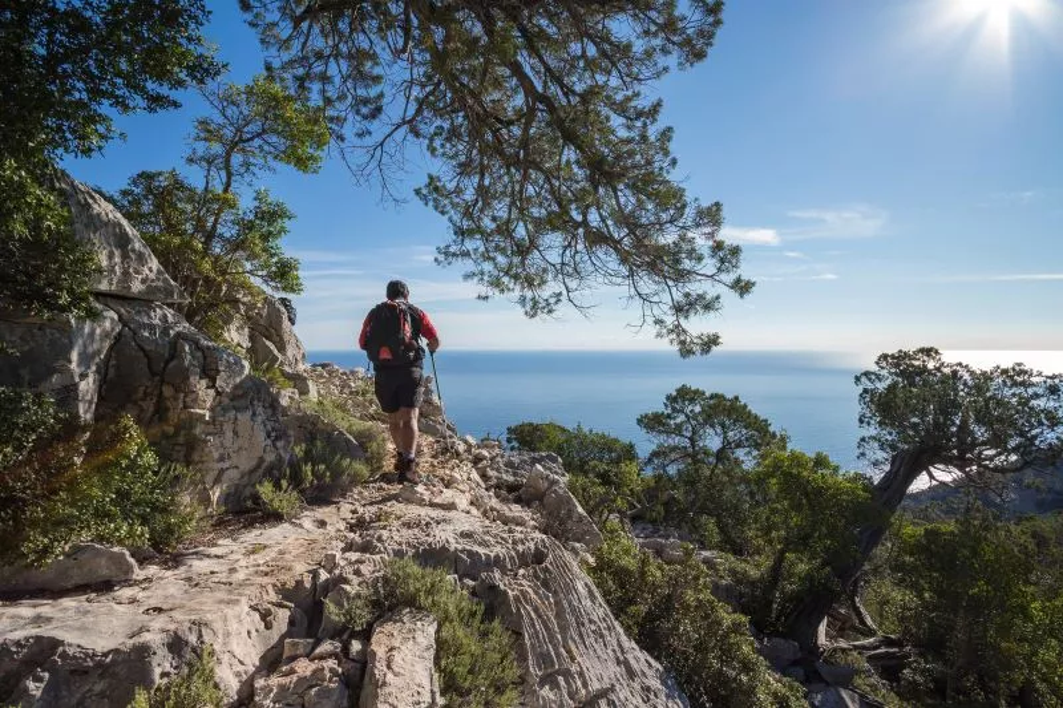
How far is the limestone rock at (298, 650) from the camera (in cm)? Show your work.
Edge pixels: (283, 648), (313, 648)
Actual size ≈ 23.0 cm
Size in pixels = 313 − 283 = 30 px
Focal length ≈ 510 px
Depth = focal length × actual size ÷ size in pixels = 510 × 23.0 ÷ 30 = 391.0 cm
